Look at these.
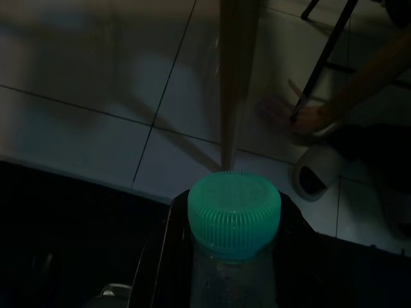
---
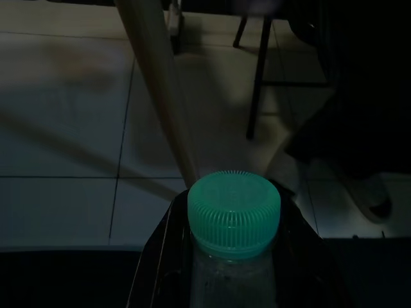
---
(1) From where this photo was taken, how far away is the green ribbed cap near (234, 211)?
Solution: 0.064 meters or so.
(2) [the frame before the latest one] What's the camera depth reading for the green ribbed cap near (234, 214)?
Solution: Somewhere near 0.065 meters.
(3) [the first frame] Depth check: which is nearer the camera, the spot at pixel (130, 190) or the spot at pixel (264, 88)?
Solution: The spot at pixel (130, 190).
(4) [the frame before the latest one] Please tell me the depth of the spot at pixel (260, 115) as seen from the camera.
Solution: About 0.688 meters from the camera.
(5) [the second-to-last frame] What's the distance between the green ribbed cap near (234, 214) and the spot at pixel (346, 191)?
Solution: Roughly 0.675 meters.
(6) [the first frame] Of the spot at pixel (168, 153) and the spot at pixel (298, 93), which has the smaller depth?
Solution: The closer one is the spot at pixel (168, 153).
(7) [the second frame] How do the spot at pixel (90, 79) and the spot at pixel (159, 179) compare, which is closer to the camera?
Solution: Should be the spot at pixel (159, 179).
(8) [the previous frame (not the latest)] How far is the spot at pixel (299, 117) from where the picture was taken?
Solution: Approximately 0.635 meters.
